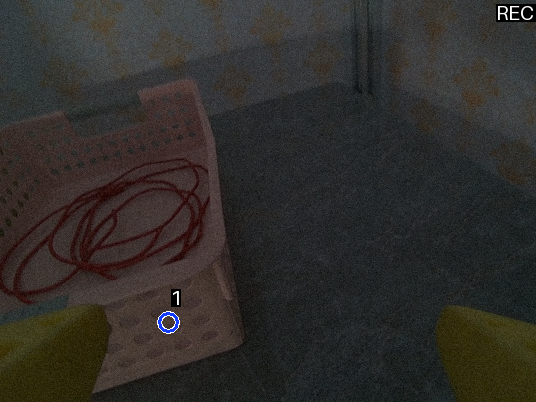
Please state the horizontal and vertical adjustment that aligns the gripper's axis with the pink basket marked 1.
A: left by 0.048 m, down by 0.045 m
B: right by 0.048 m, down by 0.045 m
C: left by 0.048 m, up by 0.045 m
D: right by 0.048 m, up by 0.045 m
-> A
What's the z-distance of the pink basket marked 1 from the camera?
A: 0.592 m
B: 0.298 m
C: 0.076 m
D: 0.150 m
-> D
